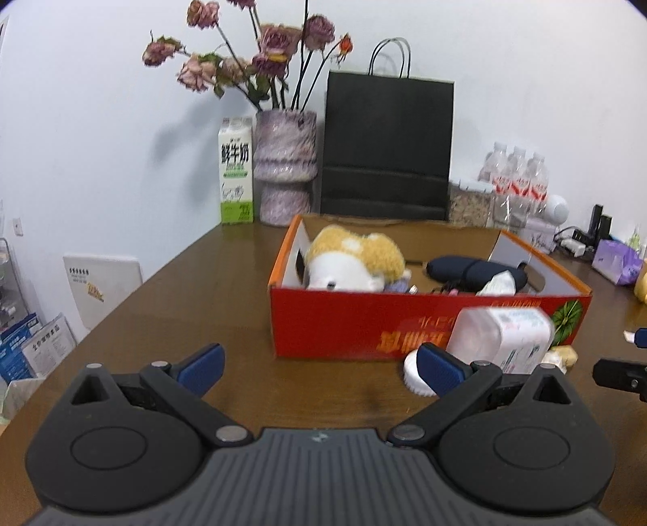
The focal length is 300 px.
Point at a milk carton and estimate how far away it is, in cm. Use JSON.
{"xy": [234, 136], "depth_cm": 57.6}
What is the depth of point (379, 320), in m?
0.232
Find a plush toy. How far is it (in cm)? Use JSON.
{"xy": [342, 260], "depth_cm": 27.6}
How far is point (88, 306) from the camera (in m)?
0.934
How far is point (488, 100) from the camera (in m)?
0.566
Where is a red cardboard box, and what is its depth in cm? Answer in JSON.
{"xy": [313, 324], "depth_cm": 23.6}
